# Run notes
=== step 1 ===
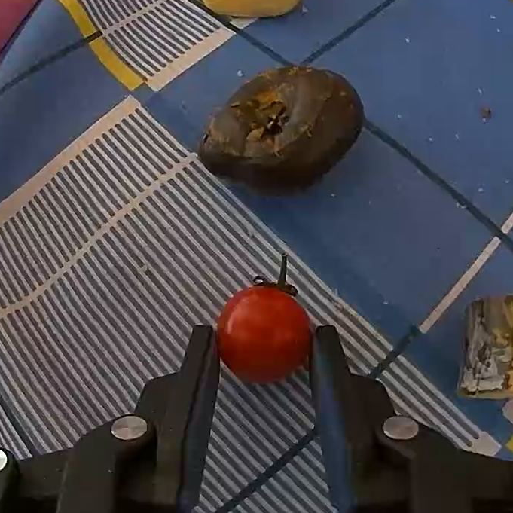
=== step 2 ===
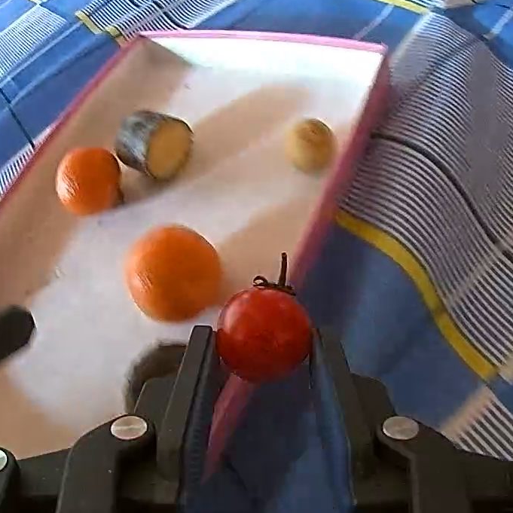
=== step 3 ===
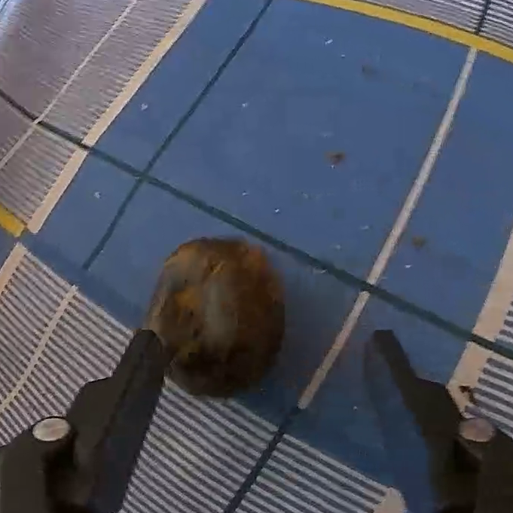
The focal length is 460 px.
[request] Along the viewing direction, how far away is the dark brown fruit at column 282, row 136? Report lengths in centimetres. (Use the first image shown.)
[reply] Approximately 12.7 centimeters
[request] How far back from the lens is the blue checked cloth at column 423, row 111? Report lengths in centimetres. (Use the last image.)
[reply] Approximately 16.1 centimeters
